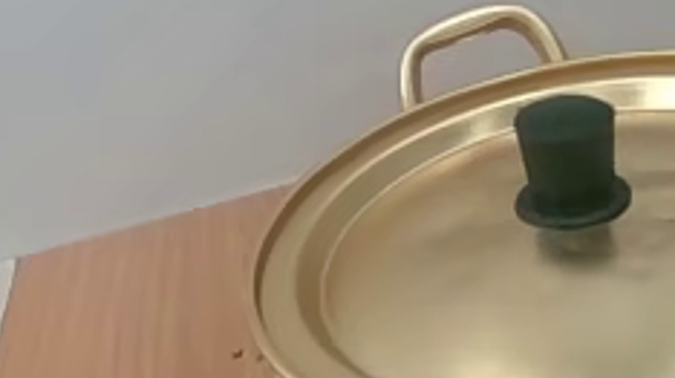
Prompt: Please tell me how long the black knob is. Report lengths in cm. Roughly is fine. Don't use digits.
Response: Three centimetres

Prompt: Across, is the black knob bigger than 1 centimetre?
Response: Yes

